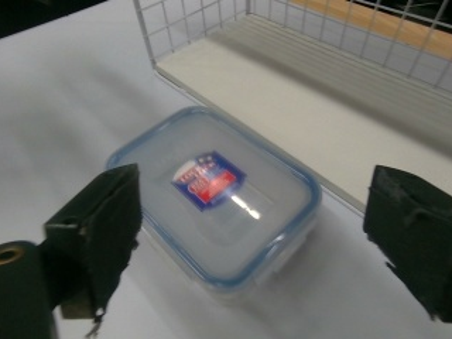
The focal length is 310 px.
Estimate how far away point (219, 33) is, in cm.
37.0
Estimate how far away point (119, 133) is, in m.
0.293
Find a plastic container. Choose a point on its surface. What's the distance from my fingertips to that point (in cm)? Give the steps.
Where the fingertips would meet: pixel (246, 187), depth ≈ 11.2 cm
Plastic container: pixel (232, 198), depth ≈ 17.7 cm
Ahead = object depth − fingertip depth = 17.7 − 11.2 = 6.5 cm
Right of the fingertips ≈ -0.3 cm
Down from the fingertips ≈ 1.0 cm
Distance = √(ahead² + right² + down²) = √(6.5² + (-0.3)² + 1.0²) = 6.6 cm
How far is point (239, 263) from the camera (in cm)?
15.5
